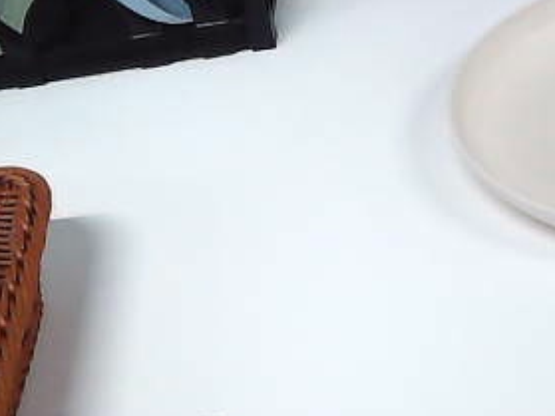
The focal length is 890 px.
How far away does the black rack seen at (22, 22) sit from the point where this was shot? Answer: I'd say 64.4 cm.
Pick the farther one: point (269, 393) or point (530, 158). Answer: Point (530, 158) sits farther back.
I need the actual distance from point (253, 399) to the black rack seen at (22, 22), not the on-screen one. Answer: Roughly 37.0 cm in a straight line.
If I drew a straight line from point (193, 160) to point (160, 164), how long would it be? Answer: 2.2 cm
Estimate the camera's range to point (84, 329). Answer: About 45.3 cm.
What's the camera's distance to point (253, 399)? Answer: Around 40.1 cm.
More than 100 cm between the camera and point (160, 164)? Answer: no
